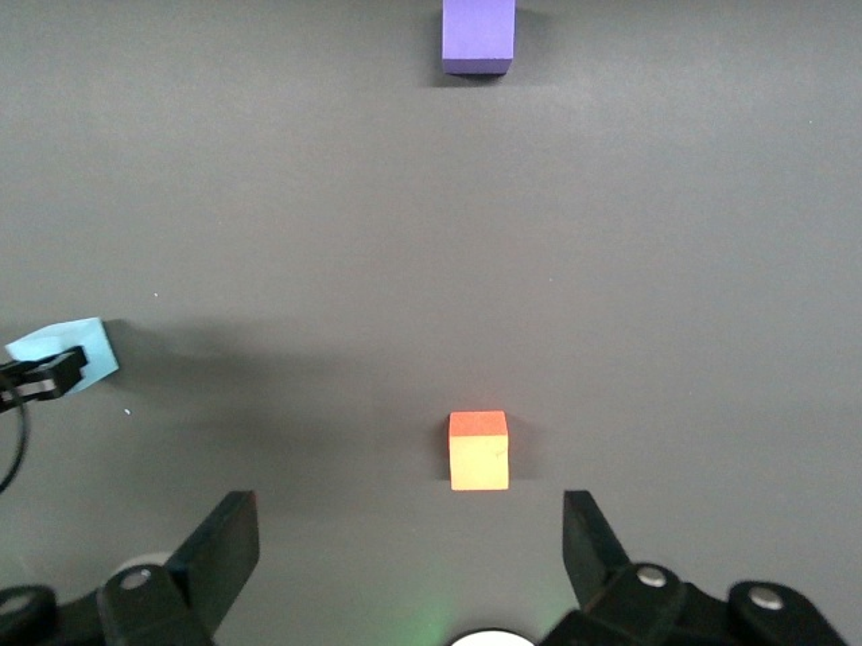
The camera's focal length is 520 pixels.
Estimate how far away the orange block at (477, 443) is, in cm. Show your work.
Real size ≈ 8.1 cm
Edges: (477, 412), (479, 489)
Apparent size = sqrt((479 - 477)^2 + (489 - 412)^2) = 77 px
Distance from the camera = focal length * real size / apparent size = 520 * 8.1 / 77 = 54.7 cm
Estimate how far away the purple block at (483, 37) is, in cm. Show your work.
Real size ≈ 6.1 cm
Edges: (442, 37), (513, 37)
Apparent size = 513 - 442 = 71 px
Distance from the camera = focal length * real size / apparent size = 520 * 6.1 / 71 = 44.7 cm
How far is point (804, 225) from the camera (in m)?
0.519
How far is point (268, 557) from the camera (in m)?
0.649
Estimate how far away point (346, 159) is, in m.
0.528
